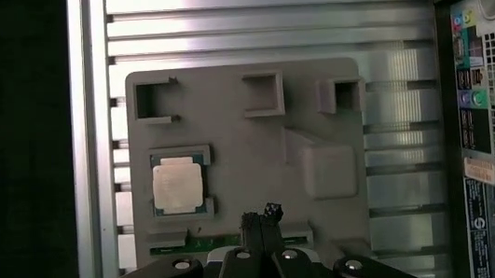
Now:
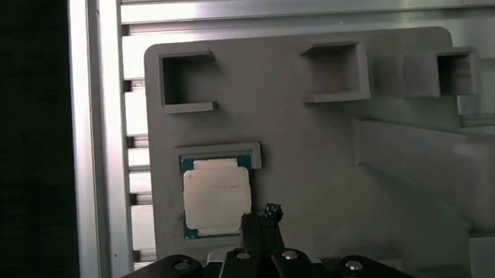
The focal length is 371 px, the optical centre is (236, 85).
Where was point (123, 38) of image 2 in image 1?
[110, 67]
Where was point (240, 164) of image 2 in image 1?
[194, 161]
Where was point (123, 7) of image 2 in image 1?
[110, 43]
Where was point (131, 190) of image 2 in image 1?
[116, 181]
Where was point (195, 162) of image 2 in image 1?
[162, 160]
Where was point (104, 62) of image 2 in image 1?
[96, 85]
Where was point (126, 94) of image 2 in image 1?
[112, 109]
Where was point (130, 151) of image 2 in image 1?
[115, 151]
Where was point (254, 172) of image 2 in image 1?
[206, 167]
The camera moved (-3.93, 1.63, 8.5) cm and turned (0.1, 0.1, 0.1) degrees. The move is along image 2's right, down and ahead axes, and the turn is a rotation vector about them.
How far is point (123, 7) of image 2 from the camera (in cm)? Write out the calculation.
Match in image 1: (110, 43)
Lens distortion: small
With the camera's turn undone = (110, 43) rotated by (-0.1, -0.1, -0.1) degrees = (109, 44)
Shift in y = 44 - 7 = 37 px
Pixels from centre = 44 - 85 = -41 px
Depth = (focal length * move down - pixels from centre * move ahead) / shift = (371 * 1.63 - (-41) * 8.5) / 37 = (604.73 - (-348.5)) / 37 = 953.23 / 37 = 25.8 cm
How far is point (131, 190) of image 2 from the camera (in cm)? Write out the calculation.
Match in image 1: (116, 181)
Lens distortion: small
With the camera's turn undone = (116, 181) rotated by (-0.1, -0.1, -0.1) degrees = (115, 182)
Shift in x = 115 - 131 = -16 px
Pixels from centre = 115 - 236 = -121 px
Depth = (focal length * move right - pixels from centre * move ahead) / shift = (371 * (-3.93) - (-121) * 8.5) / (-16) = (-1458.03 - (-1028.5)) / (-16) = -429.53 / (-16) = 26.8 cm
